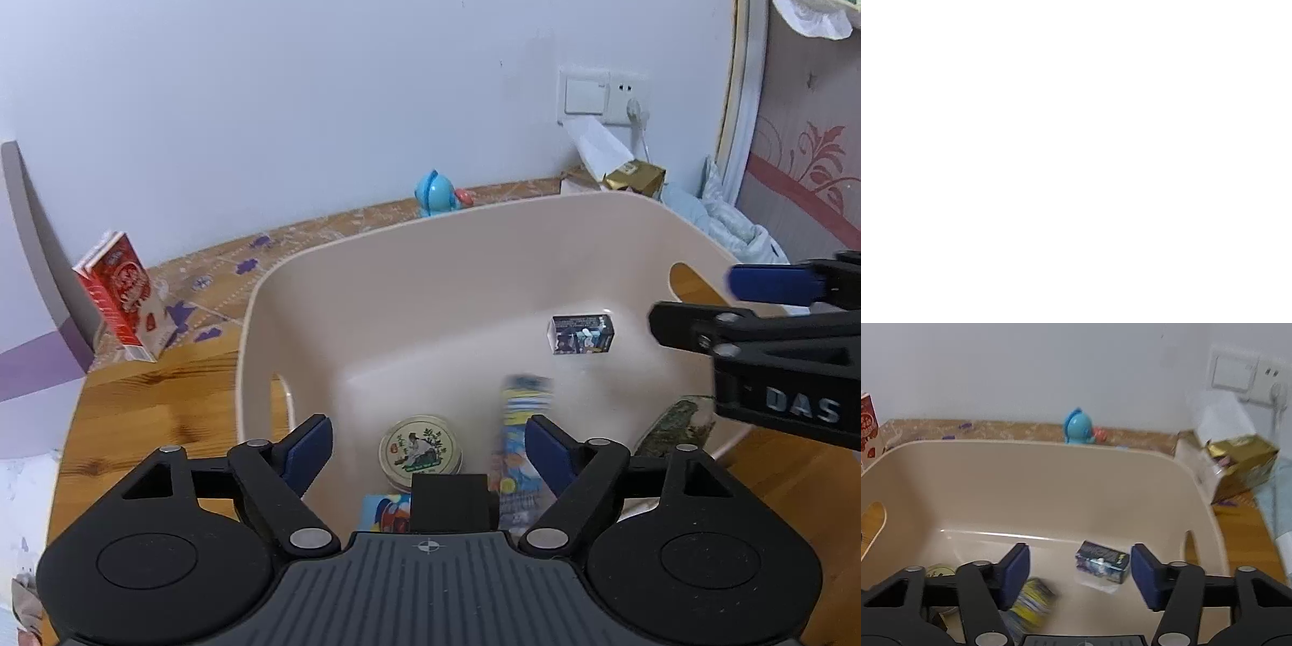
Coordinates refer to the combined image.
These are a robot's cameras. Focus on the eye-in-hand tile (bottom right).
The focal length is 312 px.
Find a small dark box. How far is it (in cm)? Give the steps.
Pixel: (1102, 561)
Edges: (1097, 577), (1106, 547)
Size in the image = sqrt((1106 - 1097)^2 + (577 - 547)^2) = 31 px
Actual size: about 3.1 cm
Distance = focal length * actual size / size in the image = 312 * 3.1 / 31 = 31.2 cm
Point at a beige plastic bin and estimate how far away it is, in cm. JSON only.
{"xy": [988, 470], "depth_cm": 29.4}
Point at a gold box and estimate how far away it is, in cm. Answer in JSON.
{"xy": [1241, 461], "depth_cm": 37.1}
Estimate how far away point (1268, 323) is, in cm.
40.7
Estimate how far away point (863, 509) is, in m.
0.232
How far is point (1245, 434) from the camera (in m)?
0.416
